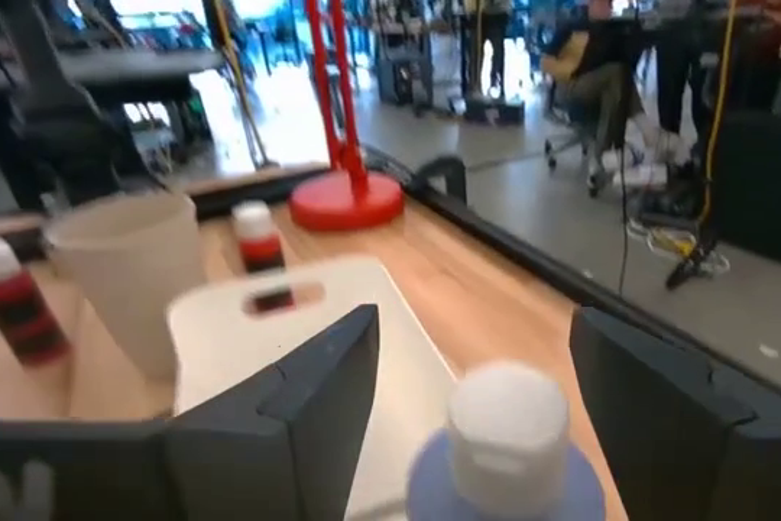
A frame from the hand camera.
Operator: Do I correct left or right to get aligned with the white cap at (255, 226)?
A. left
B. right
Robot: A
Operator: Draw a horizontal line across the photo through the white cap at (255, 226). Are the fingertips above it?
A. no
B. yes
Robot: A
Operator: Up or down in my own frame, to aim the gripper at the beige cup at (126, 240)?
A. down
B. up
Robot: A
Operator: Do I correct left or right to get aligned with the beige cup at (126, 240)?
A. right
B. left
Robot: B
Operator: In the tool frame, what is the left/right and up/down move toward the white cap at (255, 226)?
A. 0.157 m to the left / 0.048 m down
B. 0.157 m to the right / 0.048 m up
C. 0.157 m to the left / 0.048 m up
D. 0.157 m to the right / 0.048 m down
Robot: A
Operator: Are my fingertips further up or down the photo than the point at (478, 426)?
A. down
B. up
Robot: B
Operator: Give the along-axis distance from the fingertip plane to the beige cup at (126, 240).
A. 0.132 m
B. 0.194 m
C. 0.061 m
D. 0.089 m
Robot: B
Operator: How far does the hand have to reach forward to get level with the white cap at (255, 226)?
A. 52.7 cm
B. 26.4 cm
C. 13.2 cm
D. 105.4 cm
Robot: B
